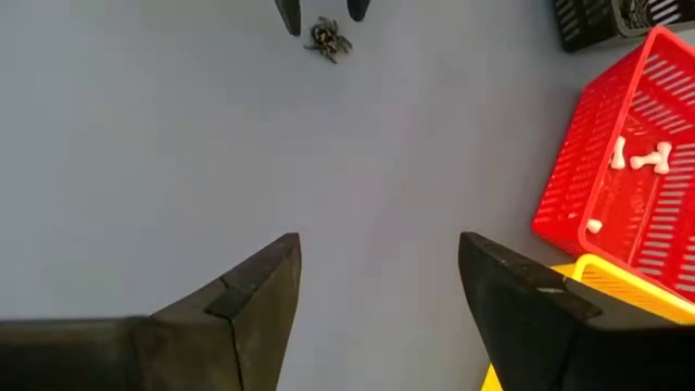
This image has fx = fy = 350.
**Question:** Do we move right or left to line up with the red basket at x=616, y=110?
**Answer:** right

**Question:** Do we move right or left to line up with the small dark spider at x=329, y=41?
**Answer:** left

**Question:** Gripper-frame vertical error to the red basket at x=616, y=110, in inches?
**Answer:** up 1.2 in

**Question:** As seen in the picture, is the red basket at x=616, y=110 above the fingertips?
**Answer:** yes

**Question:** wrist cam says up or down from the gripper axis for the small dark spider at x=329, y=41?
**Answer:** up

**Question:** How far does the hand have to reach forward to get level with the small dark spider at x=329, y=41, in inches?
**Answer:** around 6.2 in

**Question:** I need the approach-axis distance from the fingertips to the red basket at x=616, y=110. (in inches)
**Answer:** around 4.8 in

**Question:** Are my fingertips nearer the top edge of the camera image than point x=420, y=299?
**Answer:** yes

